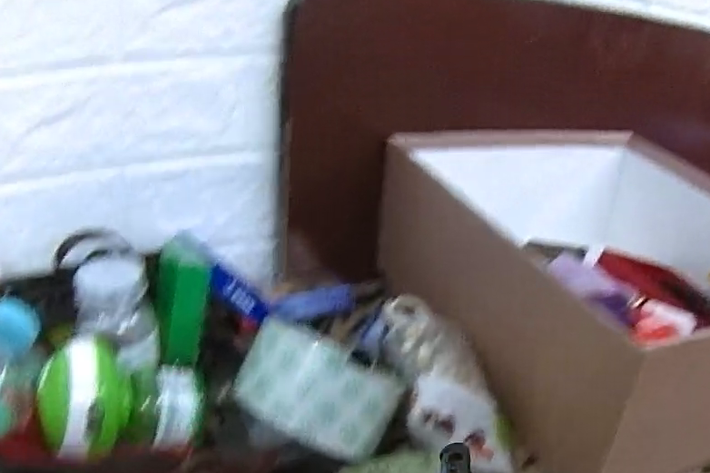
If the box at (613, 416) were used as a stand-in for the size of the patterned tape roll, would that overestimate or underestimate the size of the patterned tape roll?
overestimate
If the box at (613, 416) and the patterned tape roll were each packed in a box cut exactly to size, which box would the patterned tape roll go into, the bigger box or the smaller box?
the smaller box
If only the left half of the picture were kept, would the box at (613, 416) be cropped out?
yes
